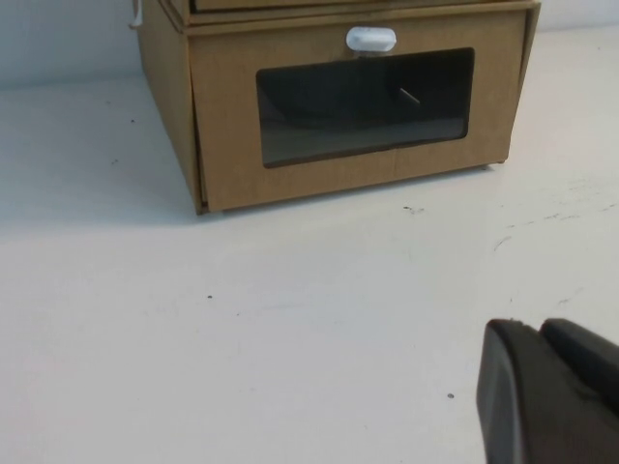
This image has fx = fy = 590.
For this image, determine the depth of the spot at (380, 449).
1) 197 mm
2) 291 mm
2) 291 mm

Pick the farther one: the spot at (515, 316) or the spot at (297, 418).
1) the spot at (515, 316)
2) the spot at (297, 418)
1) the spot at (515, 316)

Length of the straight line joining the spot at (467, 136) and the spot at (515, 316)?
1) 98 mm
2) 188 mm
2) 188 mm

